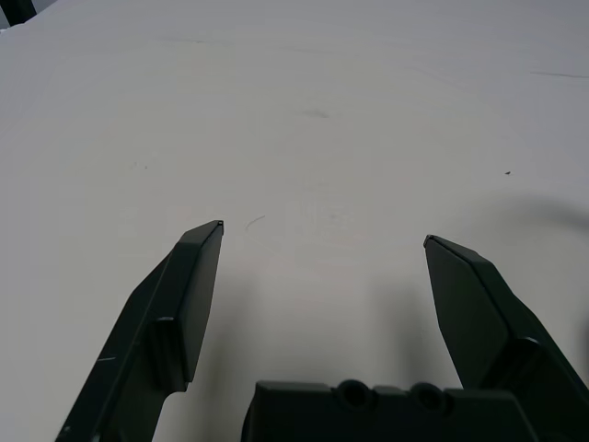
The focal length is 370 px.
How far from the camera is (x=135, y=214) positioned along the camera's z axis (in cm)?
20.2

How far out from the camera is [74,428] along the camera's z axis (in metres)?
0.056

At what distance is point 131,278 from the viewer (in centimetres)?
17.4

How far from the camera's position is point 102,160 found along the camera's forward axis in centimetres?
23.2

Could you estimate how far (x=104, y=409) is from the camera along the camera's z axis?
0.194 feet

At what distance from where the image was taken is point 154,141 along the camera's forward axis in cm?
24.6

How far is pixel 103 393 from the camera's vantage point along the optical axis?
6.2cm
